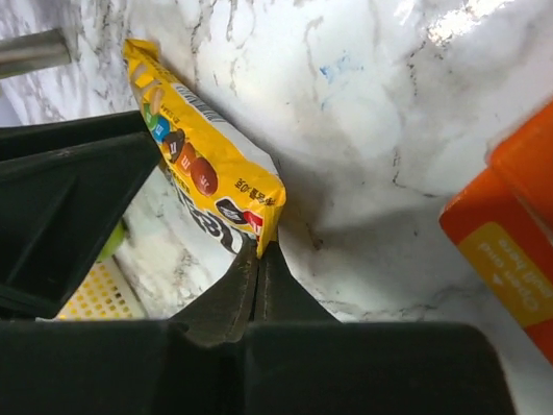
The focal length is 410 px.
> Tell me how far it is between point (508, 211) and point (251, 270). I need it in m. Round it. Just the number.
0.07
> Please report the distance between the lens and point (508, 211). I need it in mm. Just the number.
75
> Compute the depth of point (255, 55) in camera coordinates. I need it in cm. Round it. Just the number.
13
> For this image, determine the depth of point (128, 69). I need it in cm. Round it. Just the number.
18
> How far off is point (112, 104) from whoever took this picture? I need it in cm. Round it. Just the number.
27
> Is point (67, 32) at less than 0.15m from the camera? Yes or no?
no
